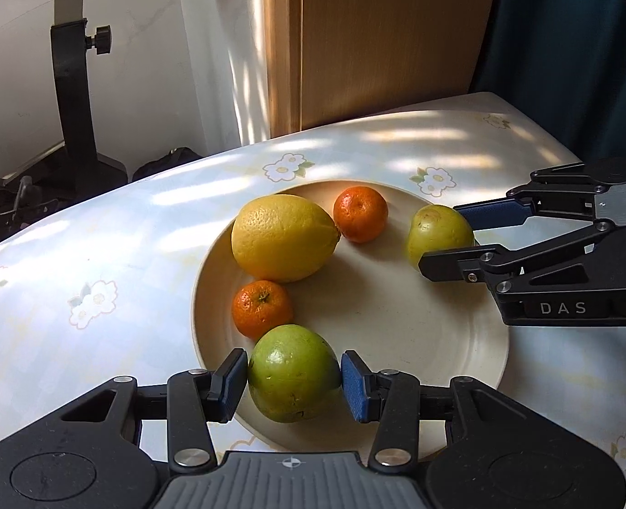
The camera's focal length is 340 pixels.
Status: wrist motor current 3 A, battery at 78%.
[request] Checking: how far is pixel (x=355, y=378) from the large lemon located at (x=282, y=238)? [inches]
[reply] 3.8 inches.
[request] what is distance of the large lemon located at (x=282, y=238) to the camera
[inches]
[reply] 7.5 inches.
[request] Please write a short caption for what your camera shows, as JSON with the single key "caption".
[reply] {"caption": "Two robotic grippers reaching for fruit on a pale plate in dappled sunlight"}
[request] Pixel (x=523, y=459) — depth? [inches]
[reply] 2.0 inches.
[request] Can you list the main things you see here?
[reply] Plate, assorted fruit, two grippers, patterned tablecloth
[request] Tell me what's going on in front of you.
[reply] Two black grippers are at a plate of fruit on a flower-patterned cloth, each with its jaws around a green fruit.
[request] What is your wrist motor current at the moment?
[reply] 3 A
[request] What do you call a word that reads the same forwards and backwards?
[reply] It is called a palindrome.
